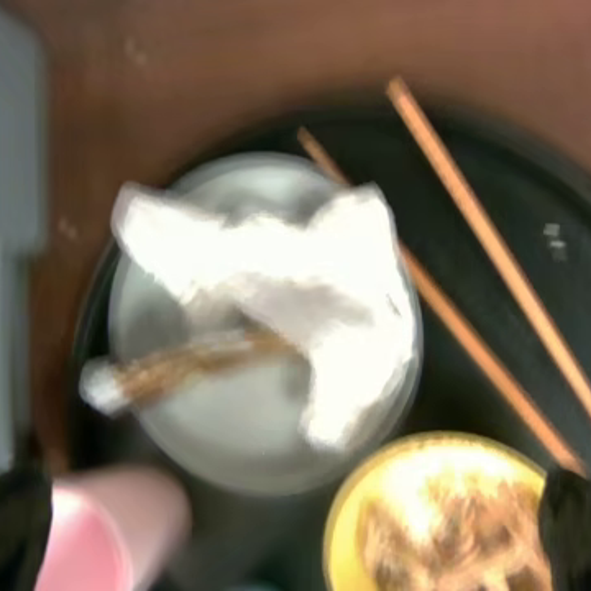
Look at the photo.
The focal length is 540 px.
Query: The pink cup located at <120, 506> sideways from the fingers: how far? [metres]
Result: Approximately 0.090 metres left.
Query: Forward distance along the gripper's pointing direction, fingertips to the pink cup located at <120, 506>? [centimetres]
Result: The pink cup located at <120, 506>: 13.3 centimetres.
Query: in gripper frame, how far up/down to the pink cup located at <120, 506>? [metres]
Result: Move 0.143 metres down.
